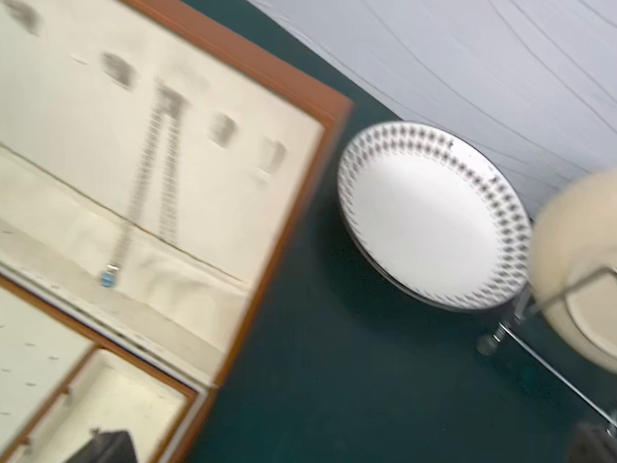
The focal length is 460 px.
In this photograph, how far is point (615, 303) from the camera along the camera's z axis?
339mm

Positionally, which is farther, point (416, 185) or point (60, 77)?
point (416, 185)

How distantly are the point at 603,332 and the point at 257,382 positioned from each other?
0.274 metres

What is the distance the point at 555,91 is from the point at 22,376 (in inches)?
20.02

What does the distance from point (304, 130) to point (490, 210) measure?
36.0cm

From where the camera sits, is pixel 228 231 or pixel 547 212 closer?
pixel 228 231

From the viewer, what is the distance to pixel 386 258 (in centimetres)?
43.6

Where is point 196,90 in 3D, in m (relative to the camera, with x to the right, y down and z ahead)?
(-0.054, -0.066, 0.226)

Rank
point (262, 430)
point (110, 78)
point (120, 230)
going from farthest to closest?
point (262, 430), point (120, 230), point (110, 78)

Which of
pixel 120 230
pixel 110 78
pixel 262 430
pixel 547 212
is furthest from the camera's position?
pixel 547 212

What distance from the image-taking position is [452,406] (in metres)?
0.379

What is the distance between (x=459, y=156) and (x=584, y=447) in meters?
0.451

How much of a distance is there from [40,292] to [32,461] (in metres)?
0.086

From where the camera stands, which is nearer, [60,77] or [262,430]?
[60,77]

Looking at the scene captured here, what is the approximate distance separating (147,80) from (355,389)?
0.257m

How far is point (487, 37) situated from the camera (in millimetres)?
471

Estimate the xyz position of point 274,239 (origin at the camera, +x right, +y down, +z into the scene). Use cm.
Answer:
(-1.6, 0.3, 23.8)

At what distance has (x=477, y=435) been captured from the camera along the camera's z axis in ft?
1.217

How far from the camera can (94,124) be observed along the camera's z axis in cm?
25.6

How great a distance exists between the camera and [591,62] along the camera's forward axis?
0.428m

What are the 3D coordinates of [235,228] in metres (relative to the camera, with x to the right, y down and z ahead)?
(-0.037, -0.003, 0.250)

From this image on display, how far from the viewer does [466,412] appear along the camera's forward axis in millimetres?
380

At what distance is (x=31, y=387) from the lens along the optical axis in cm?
25.4
